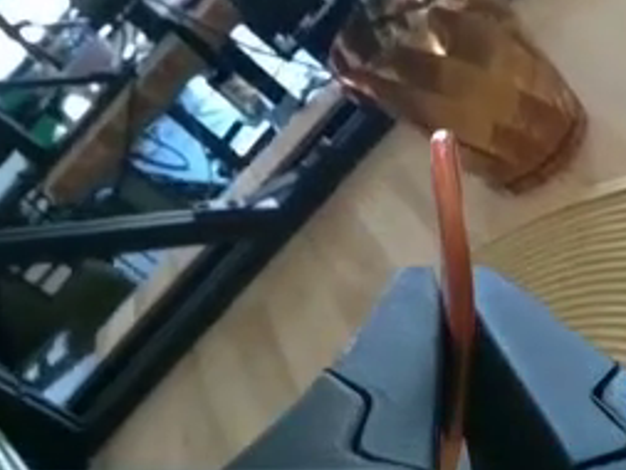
Determine the distance from the surface at column 600, row 53 to the surface at column 439, row 82. Measure in millimetres. No need to be exact. Return JSON.
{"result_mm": 121}
Estimate the true distance between the surface at column 110, row 352 and the surface at column 251, row 179. Measure in millimetres. No need to be exact. Return JSON.
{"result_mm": 187}
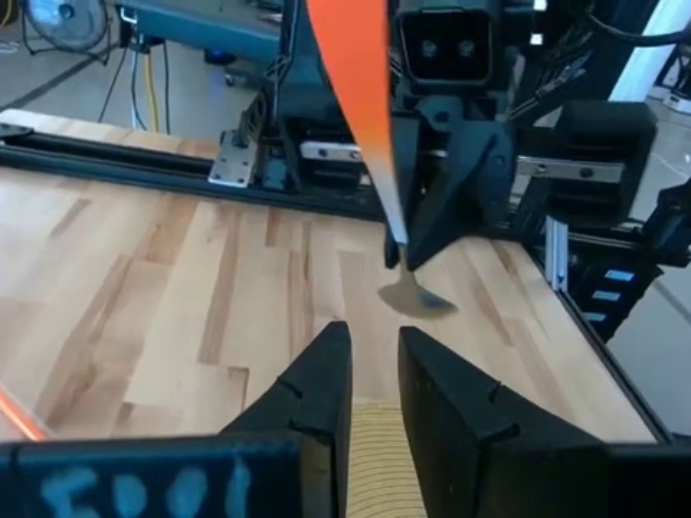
Determine the distance from the surface at column 471, row 354 to the surface at column 154, row 397. Measure in millimetres. No need to be exact. Return JSON.
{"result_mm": 286}
Estimate the true distance between the surface at column 510, row 87 and the surface at column 326, row 209. Measure in millimetres. No need to be exact. Return JSON.
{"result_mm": 399}
